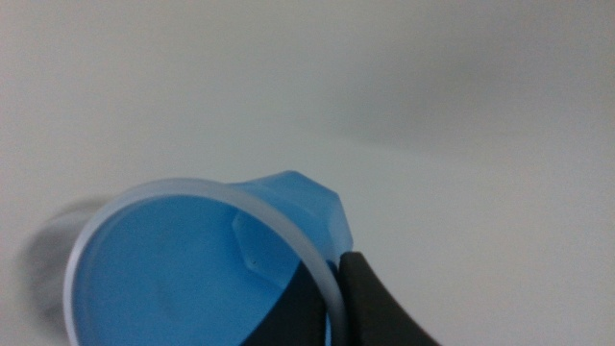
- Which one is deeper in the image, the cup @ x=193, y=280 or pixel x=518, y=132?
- pixel x=518, y=132
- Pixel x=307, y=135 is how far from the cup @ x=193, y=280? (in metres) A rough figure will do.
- 0.11 metres
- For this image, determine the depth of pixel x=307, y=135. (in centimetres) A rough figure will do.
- 24 centimetres
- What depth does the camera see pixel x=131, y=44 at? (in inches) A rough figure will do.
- 10 inches
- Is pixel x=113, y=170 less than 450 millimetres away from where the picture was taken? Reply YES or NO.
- YES
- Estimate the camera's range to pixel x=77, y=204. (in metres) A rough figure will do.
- 0.26 metres
